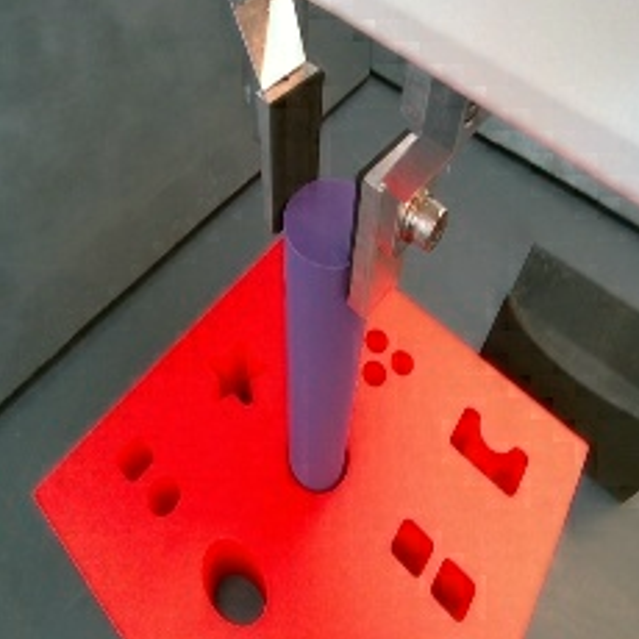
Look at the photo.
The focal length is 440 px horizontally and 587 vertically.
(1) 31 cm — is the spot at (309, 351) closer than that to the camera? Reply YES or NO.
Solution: YES
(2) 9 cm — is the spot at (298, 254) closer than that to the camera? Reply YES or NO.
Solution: NO
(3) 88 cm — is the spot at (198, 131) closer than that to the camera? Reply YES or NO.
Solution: YES
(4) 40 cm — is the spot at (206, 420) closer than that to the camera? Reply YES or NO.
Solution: YES
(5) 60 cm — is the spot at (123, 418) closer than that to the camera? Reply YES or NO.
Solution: YES
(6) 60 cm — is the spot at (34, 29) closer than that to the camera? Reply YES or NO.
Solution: YES
